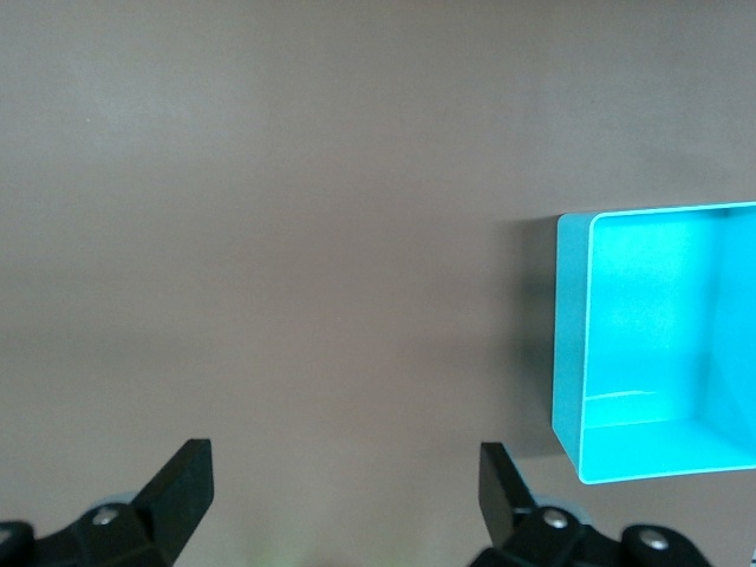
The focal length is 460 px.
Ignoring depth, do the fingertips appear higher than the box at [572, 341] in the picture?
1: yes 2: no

2

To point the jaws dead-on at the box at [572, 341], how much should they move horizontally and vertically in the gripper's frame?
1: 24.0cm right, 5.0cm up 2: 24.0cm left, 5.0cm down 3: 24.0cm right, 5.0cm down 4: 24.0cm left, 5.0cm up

3

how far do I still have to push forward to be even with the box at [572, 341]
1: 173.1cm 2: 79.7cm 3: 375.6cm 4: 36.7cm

4

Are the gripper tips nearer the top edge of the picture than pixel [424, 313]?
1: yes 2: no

2

